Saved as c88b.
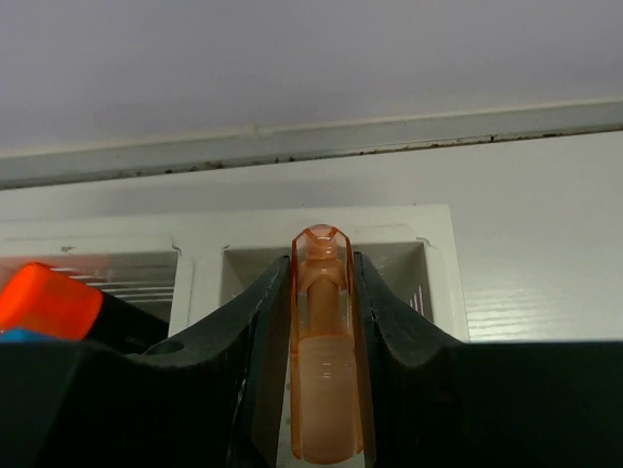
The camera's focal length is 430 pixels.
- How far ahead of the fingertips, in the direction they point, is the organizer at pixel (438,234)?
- 0.013 m
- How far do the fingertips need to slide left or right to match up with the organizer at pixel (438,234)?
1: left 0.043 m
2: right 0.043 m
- 2
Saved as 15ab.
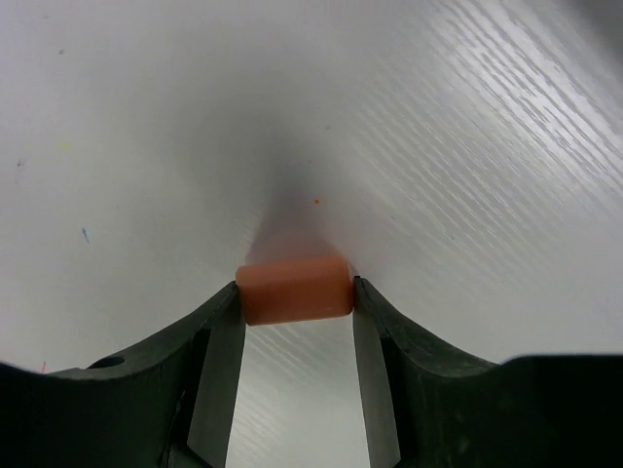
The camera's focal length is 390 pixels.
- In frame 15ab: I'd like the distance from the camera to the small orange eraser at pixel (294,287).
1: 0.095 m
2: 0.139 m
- 2
